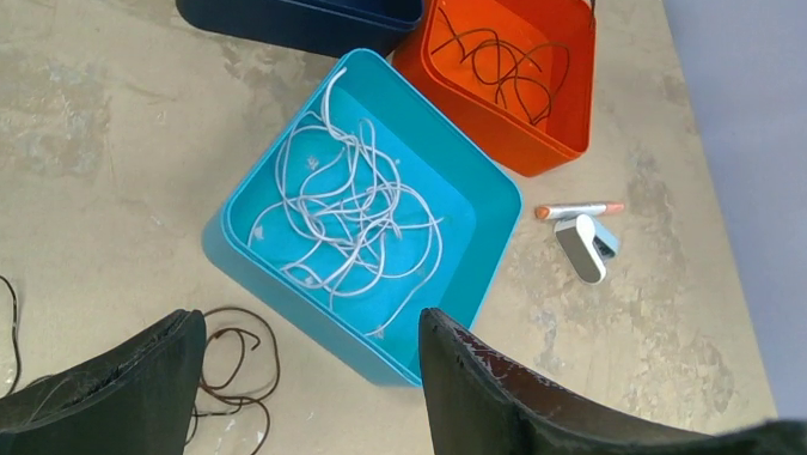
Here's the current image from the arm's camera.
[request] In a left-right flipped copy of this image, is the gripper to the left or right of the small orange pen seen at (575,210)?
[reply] right
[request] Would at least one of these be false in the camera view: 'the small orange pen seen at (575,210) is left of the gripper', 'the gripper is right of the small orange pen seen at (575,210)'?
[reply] yes
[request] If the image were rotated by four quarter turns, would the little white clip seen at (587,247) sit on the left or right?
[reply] right
